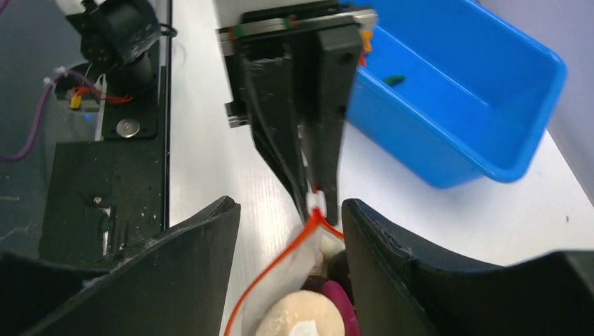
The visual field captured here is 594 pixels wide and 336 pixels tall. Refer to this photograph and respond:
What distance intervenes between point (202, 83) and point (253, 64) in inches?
15.00

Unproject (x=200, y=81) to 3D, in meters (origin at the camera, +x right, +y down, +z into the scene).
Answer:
(-0.152, -0.138, 0.487)

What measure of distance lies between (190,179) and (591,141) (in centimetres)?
71.2

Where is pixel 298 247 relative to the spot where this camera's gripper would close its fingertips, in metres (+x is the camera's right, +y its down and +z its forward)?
(0.005, 0.032, 0.039)

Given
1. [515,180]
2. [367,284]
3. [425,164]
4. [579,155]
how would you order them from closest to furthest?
[367,284]
[515,180]
[425,164]
[579,155]

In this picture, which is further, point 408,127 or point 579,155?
point 579,155

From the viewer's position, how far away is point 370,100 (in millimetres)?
416

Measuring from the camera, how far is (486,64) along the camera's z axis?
544 mm

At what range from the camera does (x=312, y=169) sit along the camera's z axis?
18.3 centimetres

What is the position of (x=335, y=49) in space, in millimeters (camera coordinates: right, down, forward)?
(19, -54, 139)

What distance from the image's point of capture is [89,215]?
36.4 cm

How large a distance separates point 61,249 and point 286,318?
28.8cm

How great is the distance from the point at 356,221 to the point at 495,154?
417 millimetres

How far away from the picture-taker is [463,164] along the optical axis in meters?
0.387

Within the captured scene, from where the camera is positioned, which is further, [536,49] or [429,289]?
[536,49]

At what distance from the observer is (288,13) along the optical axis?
142 mm

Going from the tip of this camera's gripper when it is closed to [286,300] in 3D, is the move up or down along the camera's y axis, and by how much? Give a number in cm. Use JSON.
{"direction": "down", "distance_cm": 8.2}

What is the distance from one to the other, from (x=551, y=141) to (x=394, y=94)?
0.426 m

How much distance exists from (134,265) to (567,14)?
82.4 centimetres

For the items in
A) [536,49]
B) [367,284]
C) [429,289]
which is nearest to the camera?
[429,289]

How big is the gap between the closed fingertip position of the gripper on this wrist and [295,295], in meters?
0.113

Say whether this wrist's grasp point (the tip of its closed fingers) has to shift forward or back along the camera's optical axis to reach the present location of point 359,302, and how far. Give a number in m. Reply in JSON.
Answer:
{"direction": "back", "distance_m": 0.039}

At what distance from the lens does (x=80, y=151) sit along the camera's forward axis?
1.301ft

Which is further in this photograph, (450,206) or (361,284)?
(450,206)

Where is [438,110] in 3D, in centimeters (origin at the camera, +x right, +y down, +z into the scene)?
(26.5, -10.4, 55.2)

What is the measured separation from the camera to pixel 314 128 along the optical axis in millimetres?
172

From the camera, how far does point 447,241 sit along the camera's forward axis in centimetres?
44.0
